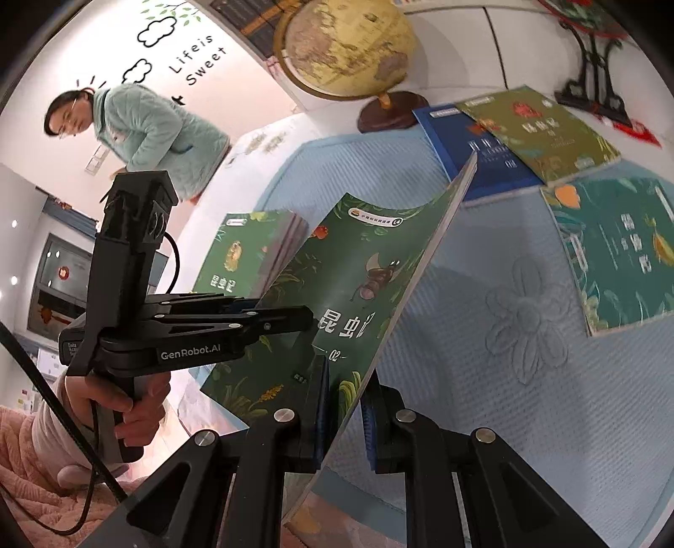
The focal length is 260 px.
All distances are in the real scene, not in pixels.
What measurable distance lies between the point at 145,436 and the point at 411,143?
1.469ft

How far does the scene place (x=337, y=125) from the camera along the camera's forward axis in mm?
435

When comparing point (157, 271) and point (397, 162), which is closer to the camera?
point (397, 162)

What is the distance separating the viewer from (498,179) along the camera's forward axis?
224mm

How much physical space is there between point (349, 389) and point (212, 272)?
329 mm

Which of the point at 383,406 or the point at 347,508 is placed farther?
the point at 347,508

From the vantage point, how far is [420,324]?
9.04 inches

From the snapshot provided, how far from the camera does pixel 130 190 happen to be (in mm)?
96

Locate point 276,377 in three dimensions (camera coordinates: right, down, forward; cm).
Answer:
(-4.5, 5.8, 18.1)

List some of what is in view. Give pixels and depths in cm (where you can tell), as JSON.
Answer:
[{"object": "blue book", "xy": [484, 156], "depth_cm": 24.0}, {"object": "teal book", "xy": [619, 253]}, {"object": "black fan stand", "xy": [590, 84]}, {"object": "person", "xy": [139, 131]}, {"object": "globe", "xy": [349, 47]}, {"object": "olive book", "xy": [543, 127]}]

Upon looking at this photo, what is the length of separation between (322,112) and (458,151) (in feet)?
1.29

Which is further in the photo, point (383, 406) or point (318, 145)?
point (318, 145)

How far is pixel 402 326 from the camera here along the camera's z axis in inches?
9.36

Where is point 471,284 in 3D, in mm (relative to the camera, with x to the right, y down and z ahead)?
(121, -12, 216)

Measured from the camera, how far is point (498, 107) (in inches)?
9.76

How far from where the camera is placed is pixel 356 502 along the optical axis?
0.20 m

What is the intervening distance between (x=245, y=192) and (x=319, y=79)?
32.2 cm

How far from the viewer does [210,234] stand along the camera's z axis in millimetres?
539
